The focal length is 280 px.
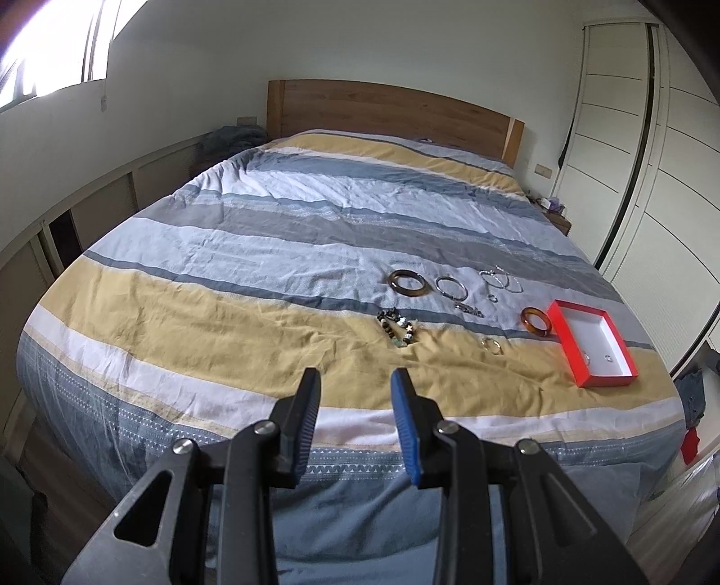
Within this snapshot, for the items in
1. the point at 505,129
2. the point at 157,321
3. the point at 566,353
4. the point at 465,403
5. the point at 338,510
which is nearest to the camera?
the point at 338,510

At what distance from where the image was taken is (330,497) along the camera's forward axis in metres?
0.223

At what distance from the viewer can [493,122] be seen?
1496 millimetres

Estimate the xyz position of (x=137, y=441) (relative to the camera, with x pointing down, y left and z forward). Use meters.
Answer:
(0.162, 0.256, 0.217)

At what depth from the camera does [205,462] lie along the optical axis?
0.208 feet

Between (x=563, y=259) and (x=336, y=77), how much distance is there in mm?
1776

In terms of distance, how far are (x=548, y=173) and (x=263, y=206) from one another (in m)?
2.254

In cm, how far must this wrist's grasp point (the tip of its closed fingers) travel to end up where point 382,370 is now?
24.2

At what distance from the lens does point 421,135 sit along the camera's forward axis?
1.642 metres

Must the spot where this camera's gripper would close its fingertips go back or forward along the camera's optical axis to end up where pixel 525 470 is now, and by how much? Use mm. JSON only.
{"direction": "back", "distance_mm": 74}

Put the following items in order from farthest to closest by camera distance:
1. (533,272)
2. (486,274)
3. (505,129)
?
(505,129)
(533,272)
(486,274)

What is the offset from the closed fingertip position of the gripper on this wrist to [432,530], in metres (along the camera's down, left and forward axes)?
(0.179, -0.072, 0.057)

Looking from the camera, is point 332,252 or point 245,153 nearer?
point 332,252

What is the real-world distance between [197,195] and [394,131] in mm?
1456

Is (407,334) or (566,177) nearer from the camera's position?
(407,334)

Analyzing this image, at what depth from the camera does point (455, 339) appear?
0.422 m

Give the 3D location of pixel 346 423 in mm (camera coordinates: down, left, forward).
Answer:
(138, 12, 299)

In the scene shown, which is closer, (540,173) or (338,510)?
(338,510)

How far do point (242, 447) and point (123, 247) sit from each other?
2.265 ft

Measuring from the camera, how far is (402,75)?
140.3cm

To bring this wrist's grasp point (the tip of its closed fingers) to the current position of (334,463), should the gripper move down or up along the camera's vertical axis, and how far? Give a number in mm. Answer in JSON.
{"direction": "down", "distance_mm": 125}

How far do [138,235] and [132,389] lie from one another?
460 mm

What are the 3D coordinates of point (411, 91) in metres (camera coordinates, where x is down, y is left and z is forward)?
(-1.438, -0.373, 1.451)

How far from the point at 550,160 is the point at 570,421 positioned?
2277mm

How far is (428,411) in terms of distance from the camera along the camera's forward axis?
0.090 metres

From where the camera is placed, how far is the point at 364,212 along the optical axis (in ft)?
2.526

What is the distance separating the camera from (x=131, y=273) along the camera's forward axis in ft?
1.373
